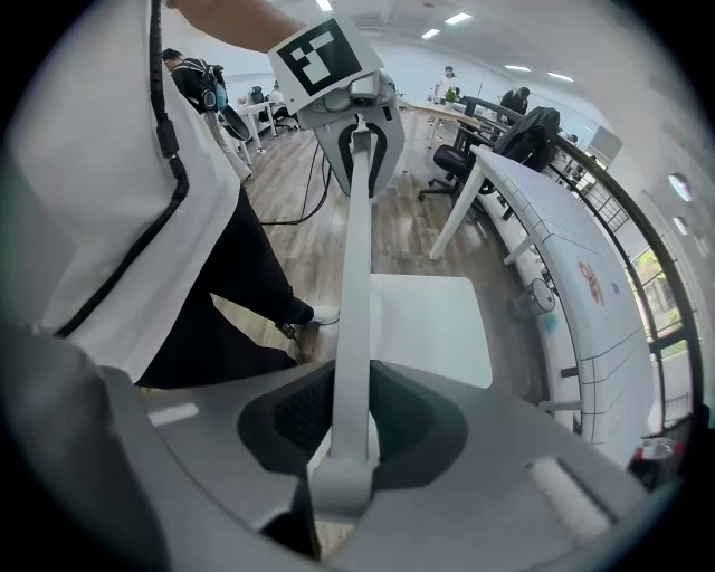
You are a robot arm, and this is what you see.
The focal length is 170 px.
Camera distance of the point at (419, 152), in cm? Number only. -> 220
Guess how far the point at (416, 159) is from the lens. In cm, please. Number only. -> 205
Which is further off, the point at (442, 171) or the rail at (354, 279)? -> point at (442, 171)
